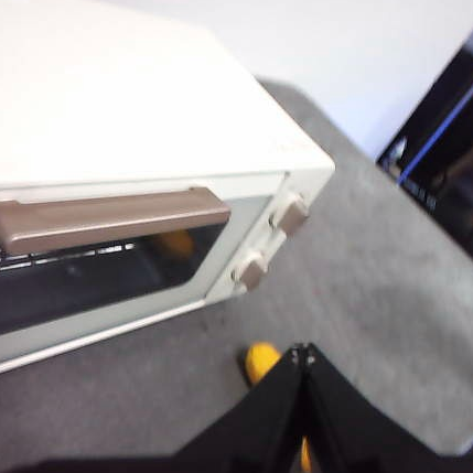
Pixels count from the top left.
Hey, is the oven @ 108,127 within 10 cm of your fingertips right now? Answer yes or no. No
